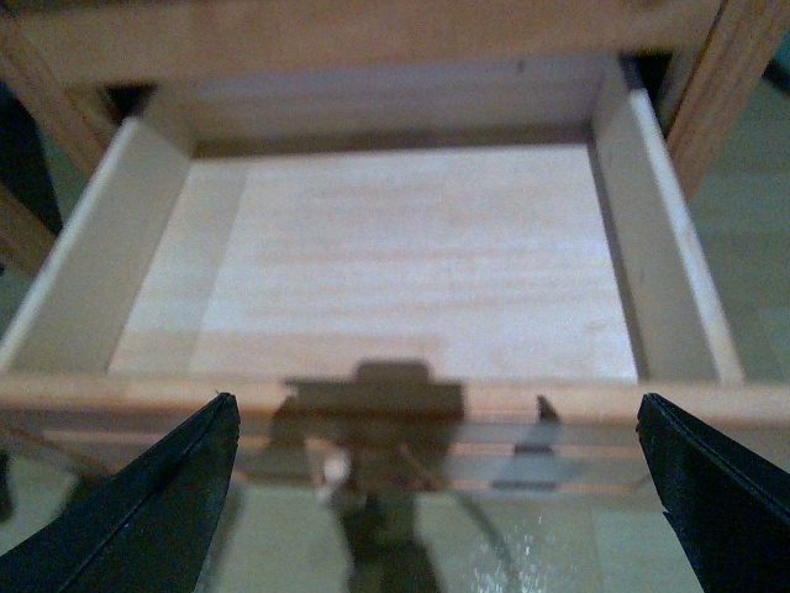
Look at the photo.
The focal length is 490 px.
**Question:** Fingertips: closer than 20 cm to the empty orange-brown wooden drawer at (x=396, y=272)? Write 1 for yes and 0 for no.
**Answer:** 0

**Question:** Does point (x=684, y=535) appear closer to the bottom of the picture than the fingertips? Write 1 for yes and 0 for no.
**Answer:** 1

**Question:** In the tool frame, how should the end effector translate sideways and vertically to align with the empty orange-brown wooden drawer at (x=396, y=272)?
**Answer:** 0.8 cm left / 8.5 cm down

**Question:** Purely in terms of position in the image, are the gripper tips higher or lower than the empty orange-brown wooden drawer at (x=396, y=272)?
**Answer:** lower

